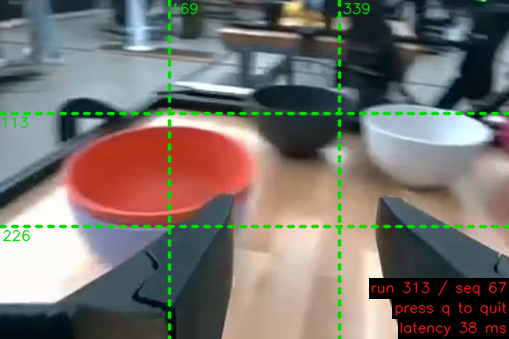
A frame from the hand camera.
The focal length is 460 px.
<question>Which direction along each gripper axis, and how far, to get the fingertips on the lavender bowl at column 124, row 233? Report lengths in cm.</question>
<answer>Left: 10.3 cm, then down: 9.6 cm, then forward: 14.9 cm.</answer>
